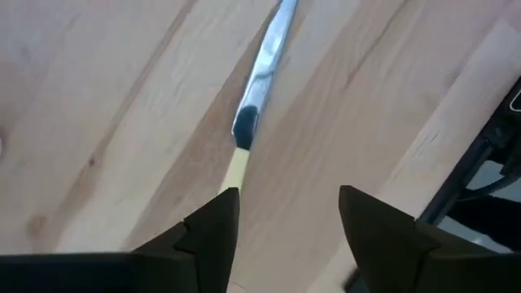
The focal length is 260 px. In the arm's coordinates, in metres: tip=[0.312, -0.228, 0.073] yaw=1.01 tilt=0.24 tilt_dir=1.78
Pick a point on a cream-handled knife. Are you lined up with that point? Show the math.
Cream-handled knife: pixel (247, 139)
Spot straight below the gripper: (258, 156)
Error right in the image ≈ -0.007 m
Error up in the image ≈ 0.012 m
Image right, in the arm's axes = (cos(yaw), sin(yaw)) = (cos(1.01), sin(1.01)) = (0.532, 0.847)
Image up, in the arm's axes = (-sin(yaw), cos(yaw)) = (-0.847, 0.532)
Move = error right · image right + error up · image up = -0.007 · (0.532, 0.847) + 0.012 · (-0.847, 0.532) = (-0.014, 0.000) m
Target = tip + move = (0.312, -0.228) + (-0.014, 0.000) = (0.298, -0.228) m
Distance to move = √((-0.014)² + 0.000²) = 0.014 m
Lined up (within 0.02 m)? 0.014 < 0.02, so yes
